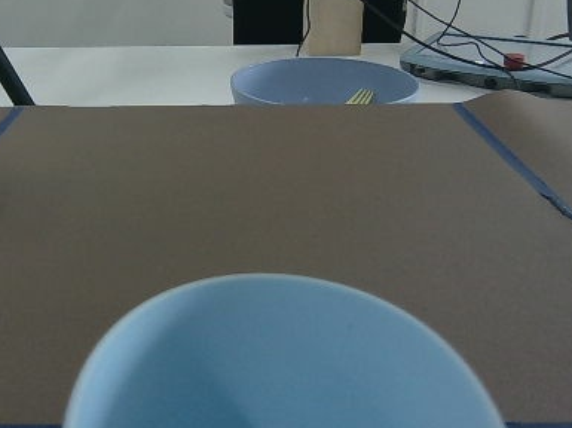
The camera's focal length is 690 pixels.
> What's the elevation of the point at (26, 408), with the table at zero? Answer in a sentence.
It's 0.0 cm up.
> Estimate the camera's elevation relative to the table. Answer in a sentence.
The camera is at 20.0 cm.
